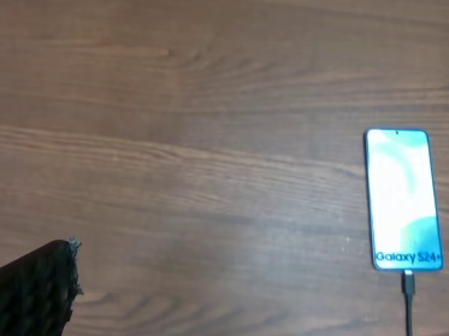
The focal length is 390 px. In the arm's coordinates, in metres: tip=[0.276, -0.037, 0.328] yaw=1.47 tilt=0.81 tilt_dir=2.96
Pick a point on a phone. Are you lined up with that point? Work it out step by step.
Phone: at (400, 171)
Spot straight below the gripper: (237, 267)
Error right in the picture ≈ 0.185 m
Error up in the picture ≈ 0.107 m
Picture right, in the arm's axes = (cos(yaw), sin(yaw)) = (cos(1.47), sin(1.47)) = (0.101, 0.995)
Picture up, in the arm's axes = (-sin(yaw), cos(yaw)) = (-0.995, 0.101)
Move = error right * picture right + error up * picture up = 0.185 * (0.101, 0.995) + 0.107 * (-0.995, 0.101) = (-0.088, 0.195) m
Goal = tip + move = (0.276, -0.037) + (-0.088, 0.195) = (0.188, 0.158) m
Length of the move = sqrt((-0.088)^2 + 0.195^2) = 0.214 m
Lined up (within 0.02 m)? 0.214 >= 0.02, so no
